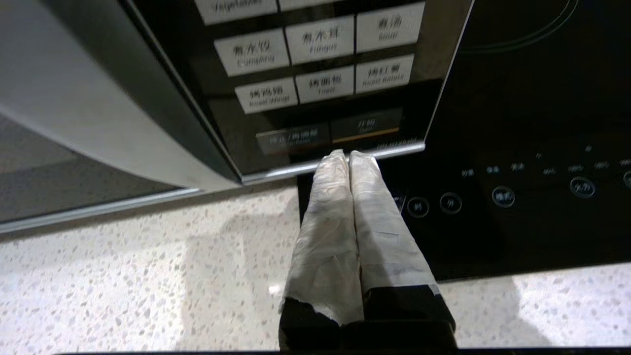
farther from camera (the keypad panel at 316,63 vs point 7,67) = keypad panel at 316,63
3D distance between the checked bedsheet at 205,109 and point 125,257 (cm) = Not in the image.
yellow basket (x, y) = Not in view.
